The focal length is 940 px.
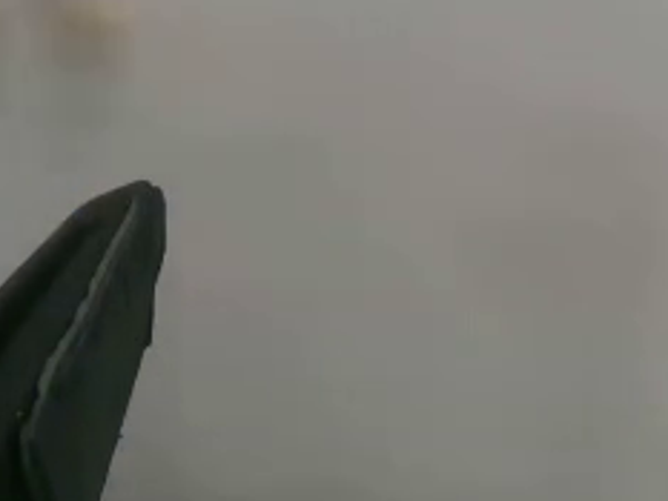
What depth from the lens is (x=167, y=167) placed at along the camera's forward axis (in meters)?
0.565

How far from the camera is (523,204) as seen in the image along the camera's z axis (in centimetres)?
50.7

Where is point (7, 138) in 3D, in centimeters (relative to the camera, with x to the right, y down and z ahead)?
(-19.2, -6.8, 58.8)

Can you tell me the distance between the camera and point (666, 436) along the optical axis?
22.43 inches

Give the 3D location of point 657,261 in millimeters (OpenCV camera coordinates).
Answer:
(180, 6, 503)

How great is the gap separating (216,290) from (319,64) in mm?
180

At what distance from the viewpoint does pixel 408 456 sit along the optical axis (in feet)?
2.113

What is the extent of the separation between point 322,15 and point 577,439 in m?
0.312

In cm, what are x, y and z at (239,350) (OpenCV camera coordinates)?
(-6.0, 6.5, 63.3)

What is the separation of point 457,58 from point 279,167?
0.412 ft

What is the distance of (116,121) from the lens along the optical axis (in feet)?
1.827

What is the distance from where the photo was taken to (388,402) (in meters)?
0.619

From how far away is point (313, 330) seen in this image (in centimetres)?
60.4

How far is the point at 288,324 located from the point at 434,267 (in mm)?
111

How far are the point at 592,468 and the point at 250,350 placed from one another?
0.236m

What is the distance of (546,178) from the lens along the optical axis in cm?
49.4

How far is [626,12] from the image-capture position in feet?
1.419

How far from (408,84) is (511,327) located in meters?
0.165
